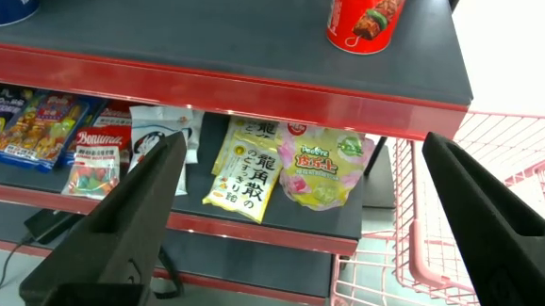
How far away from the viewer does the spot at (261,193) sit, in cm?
64.9
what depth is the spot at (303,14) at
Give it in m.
0.339
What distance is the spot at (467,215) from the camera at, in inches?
3.7
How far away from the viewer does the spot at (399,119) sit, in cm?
28.9
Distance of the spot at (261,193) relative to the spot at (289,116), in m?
0.372
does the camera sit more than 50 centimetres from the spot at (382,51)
no
